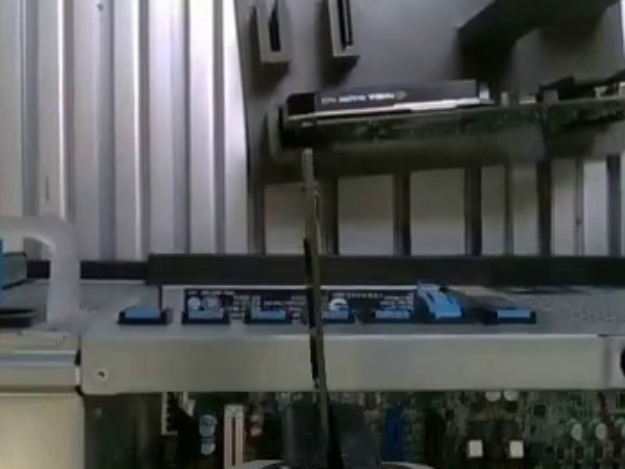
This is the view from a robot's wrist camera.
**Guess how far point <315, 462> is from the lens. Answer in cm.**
About 11.8 cm

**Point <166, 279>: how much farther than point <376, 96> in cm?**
About 5.8 cm

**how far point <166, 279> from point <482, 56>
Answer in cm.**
About 20.5 cm

